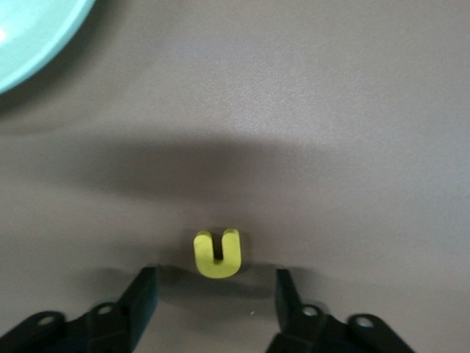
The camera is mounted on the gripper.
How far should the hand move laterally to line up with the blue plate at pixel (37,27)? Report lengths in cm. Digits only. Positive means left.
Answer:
8.3
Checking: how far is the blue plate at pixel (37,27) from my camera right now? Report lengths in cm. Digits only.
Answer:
13.1
